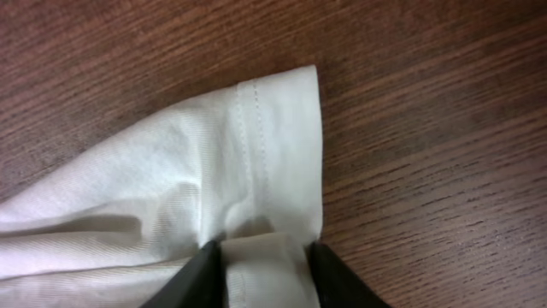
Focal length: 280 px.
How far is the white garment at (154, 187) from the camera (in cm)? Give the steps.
Actual size ≈ 10.8 cm
Opposite edges: (31, 187), (320, 187)
Size in the image = 320 − 31 = 289 px
Depth = focal length × actual size ÷ size in the image = 280 × 10.8 ÷ 289 = 10.5 cm
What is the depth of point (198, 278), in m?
0.07
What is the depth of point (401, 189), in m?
0.10
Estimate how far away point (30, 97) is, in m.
0.10
